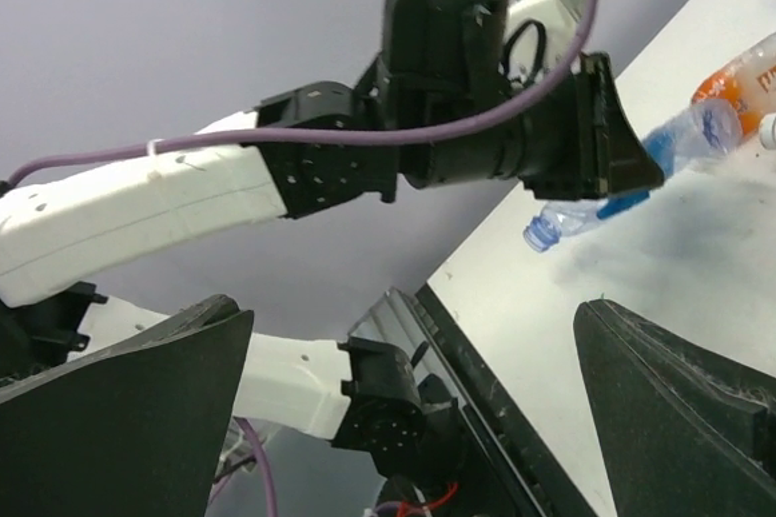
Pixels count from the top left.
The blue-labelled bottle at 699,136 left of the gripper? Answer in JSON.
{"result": false}
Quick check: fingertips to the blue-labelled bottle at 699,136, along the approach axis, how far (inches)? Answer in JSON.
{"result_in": 10.4}
